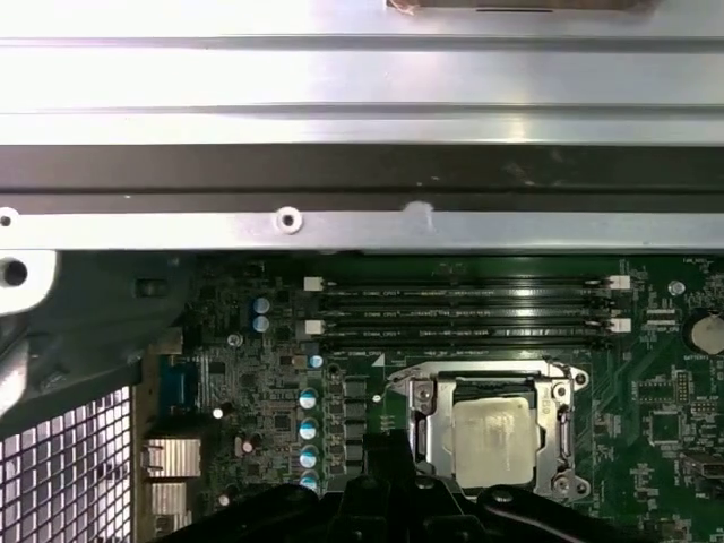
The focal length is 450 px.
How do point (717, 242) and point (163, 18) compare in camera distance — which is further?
point (163, 18)

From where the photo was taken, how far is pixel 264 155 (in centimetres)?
7.8

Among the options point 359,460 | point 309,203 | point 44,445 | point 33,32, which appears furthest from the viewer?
point 33,32

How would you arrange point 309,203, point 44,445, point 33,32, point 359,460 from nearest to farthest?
point 309,203, point 44,445, point 359,460, point 33,32

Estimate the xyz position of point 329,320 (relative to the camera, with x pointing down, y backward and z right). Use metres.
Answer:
(0.022, -0.222, -0.015)

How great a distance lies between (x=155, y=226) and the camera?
0.079m

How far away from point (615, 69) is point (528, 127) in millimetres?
61

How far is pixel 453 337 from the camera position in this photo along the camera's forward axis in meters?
0.227

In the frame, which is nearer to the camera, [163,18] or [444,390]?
[444,390]

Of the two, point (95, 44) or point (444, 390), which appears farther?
point (95, 44)

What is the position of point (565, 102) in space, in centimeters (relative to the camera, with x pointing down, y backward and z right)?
(-10.1, -25.9, 11.9)

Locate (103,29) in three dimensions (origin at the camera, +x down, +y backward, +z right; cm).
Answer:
(-13.9, -25.1, -14.5)

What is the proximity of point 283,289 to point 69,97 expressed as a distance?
169 mm

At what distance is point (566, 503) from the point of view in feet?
0.748

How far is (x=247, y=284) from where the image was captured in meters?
0.227

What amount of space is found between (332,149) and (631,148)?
0.175 ft

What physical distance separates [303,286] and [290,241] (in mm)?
154

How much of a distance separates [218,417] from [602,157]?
0.204 m

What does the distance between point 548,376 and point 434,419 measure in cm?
6.2

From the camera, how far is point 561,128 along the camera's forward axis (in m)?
0.262

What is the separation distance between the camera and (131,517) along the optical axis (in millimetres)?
188

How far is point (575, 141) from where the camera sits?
0.264m

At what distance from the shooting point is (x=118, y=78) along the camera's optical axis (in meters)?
0.254
